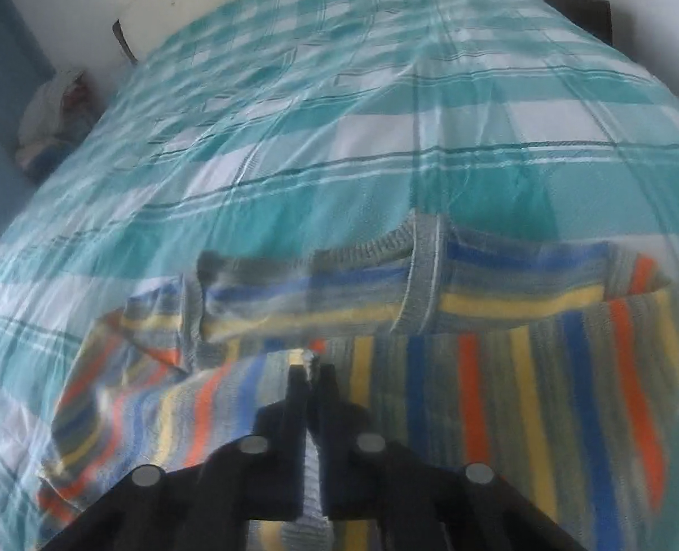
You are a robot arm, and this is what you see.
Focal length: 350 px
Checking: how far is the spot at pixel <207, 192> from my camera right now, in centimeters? About 32.8 cm from the camera.
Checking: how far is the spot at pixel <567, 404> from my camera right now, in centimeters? About 11.9 cm from the camera.
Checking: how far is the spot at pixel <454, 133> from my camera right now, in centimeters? About 26.0 cm from the camera.
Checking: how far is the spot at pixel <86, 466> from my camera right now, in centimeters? About 16.6 cm from the camera.
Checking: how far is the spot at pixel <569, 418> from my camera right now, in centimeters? About 11.5 cm from the camera.
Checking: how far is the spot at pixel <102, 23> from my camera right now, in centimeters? About 123.0 cm from the camera.
